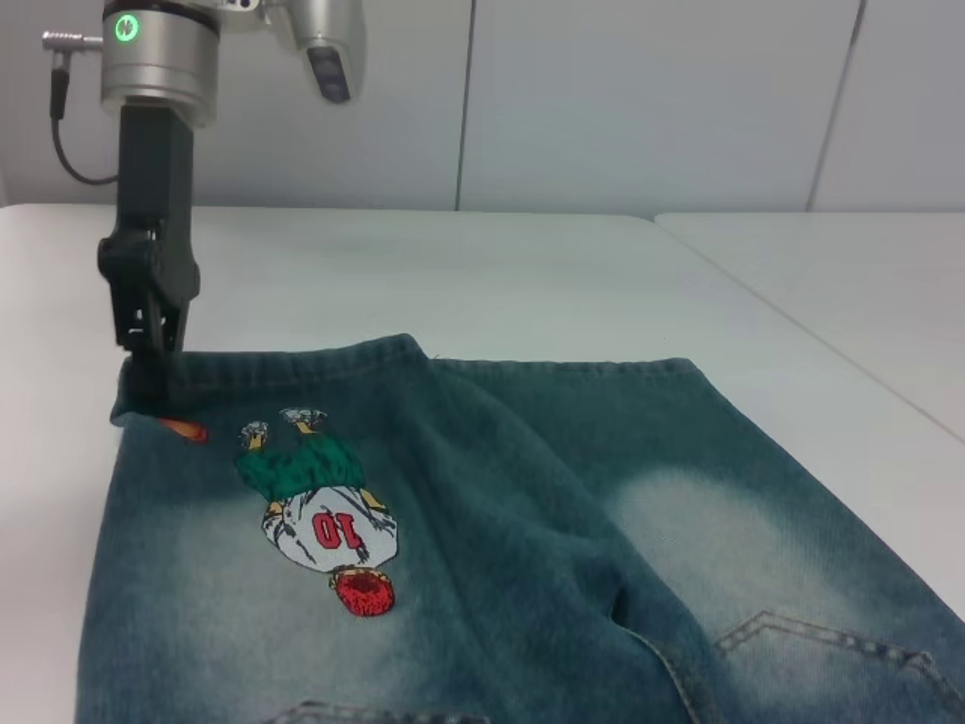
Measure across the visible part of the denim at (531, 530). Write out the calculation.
Physical span ~ 35.3 cm
Endpoints: (101, 530), (867, 530)
Span in the image = 867 - 101 = 766 px
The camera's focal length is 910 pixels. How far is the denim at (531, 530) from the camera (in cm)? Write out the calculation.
Distance = focal length * physical span / span in the image = 910 * 35.3 / 766 = 41.9 cm
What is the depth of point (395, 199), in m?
0.861
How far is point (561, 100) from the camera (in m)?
0.859
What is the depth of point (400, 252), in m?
0.753
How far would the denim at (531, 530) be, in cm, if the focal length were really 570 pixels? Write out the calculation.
Distance = focal length * physical span / span in the image = 570 * 35.3 / 766 = 26.3 cm
